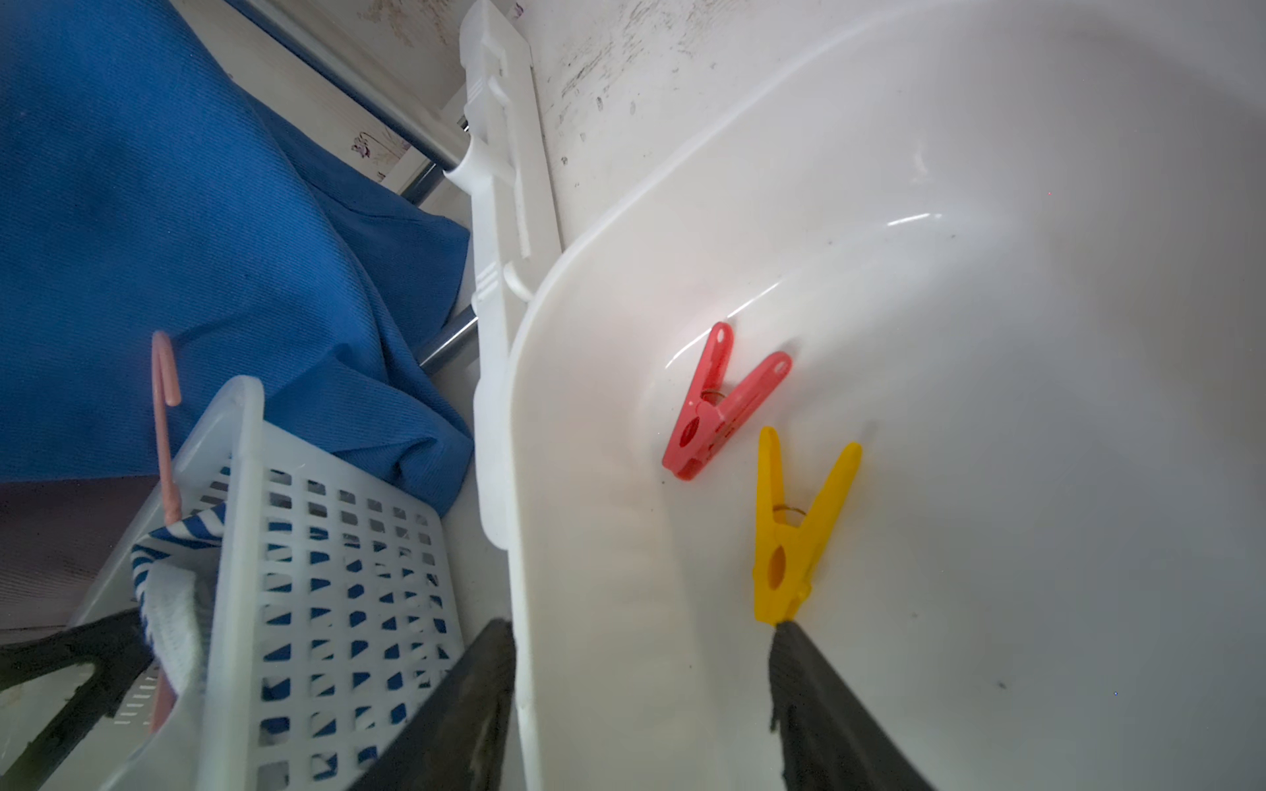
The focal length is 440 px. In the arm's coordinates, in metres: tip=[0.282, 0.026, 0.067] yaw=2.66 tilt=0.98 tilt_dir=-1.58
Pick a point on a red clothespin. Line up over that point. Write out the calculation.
Red clothespin: pixel (714, 413)
Spot straight below the gripper: (748, 624)
Gap right in the picture ≈ -0.002 m
Gap up in the picture ≈ 0.063 m
Picture right, in the arm's axes = (cos(yaw), sin(yaw)) = (cos(2.66), sin(2.66)) = (-0.886, 0.463)
Picture up, in the arm's axes = (-sin(yaw), cos(yaw)) = (-0.463, -0.886)
Move = gap right × picture right + gap up × picture up = -0.002 × (-0.886, 0.463) + 0.063 × (-0.463, -0.886) = (-0.027, -0.057) m
Goal = tip + move = (0.282, 0.026) + (-0.027, -0.057) = (0.255, -0.031) m
Distance to move = √((-0.027)² + (-0.057)²) = 0.063 m
Lined up to begin with (within 0.02 m)? 0.063 ≥ 0.02, so no
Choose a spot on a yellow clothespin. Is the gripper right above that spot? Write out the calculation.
Yellow clothespin: pixel (788, 548)
Spot straight below the gripper: (748, 624)
Gap right in the picture ≈ 0.018 m
Gap up in the picture ≈ 0.021 m
Picture right, in the arm's axes = (cos(yaw), sin(yaw)) = (cos(2.66), sin(2.66)) = (-0.886, 0.463)
Picture up, in the arm's axes = (-sin(yaw), cos(yaw)) = (-0.463, -0.886)
Move = gap right × picture right + gap up × picture up = 0.018 × (-0.886, 0.463) + 0.021 × (-0.463, -0.886) = (-0.026, -0.010) m
Goal = tip + move = (0.282, 0.026) + (-0.026, -0.010) = (0.256, 0.016) m
Distance to move = √((-0.026)² + (-0.010)²) = 0.028 m
Lined up (within 0.02 m)? 0.028 ≥ 0.02, so no
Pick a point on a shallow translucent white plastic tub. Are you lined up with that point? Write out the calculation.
Shallow translucent white plastic tub: pixel (969, 215)
Spot straight below the gripper: (748, 624)
Gap right in the picture ≈ 0.082 m
Gap up in the picture ≈ 0.107 m
Picture right, in the arm's axes = (cos(yaw), sin(yaw)) = (cos(2.66), sin(2.66)) = (-0.886, 0.463)
Picture up, in the arm's axes = (-sin(yaw), cos(yaw)) = (-0.463, -0.886)
Move = gap right × picture right + gap up × picture up = 0.082 × (-0.886, 0.463) + 0.107 × (-0.463, -0.886) = (-0.122, -0.057) m
Goal = tip + move = (0.282, 0.026) + (-0.122, -0.057) = (0.160, -0.031) m
Distance to move = √((-0.122)² + (-0.057)²) = 0.135 m
Lined up (within 0.02 m)? 0.135 ≥ 0.02, so no
